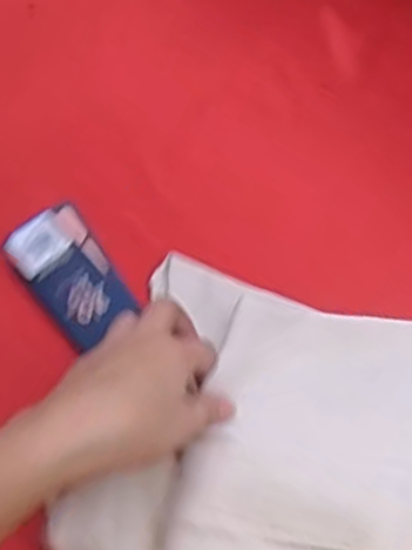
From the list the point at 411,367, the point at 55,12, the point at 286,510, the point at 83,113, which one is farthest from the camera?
the point at 55,12

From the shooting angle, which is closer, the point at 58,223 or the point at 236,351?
the point at 236,351

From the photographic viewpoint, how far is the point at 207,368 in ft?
1.508

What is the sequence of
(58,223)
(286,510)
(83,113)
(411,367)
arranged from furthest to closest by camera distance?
(83,113) → (58,223) → (411,367) → (286,510)

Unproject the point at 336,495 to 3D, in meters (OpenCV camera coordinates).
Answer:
(0.070, 0.119, 0.421)

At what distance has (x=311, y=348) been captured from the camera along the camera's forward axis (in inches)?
18.71

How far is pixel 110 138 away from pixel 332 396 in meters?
0.260

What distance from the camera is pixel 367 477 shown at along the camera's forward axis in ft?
1.400

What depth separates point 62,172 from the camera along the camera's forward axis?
554 mm

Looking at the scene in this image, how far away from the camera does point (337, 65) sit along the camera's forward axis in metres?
0.651

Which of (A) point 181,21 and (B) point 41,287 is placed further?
(A) point 181,21

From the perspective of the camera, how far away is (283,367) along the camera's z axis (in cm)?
46.9

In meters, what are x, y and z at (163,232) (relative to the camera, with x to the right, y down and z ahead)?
(-0.031, -0.031, 0.556)

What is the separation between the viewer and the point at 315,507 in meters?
0.418

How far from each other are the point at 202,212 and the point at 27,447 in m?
0.263

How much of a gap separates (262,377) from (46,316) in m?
0.148

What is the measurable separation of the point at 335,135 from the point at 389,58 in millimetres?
99

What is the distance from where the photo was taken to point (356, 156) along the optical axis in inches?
23.98

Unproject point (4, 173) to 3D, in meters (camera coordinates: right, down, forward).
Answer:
(-0.146, -0.073, 0.547)

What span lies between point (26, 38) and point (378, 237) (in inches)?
12.80

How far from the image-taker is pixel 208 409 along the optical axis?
17.37 inches

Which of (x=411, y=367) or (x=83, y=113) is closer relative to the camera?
(x=411, y=367)

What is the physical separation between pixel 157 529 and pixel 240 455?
2.38 inches
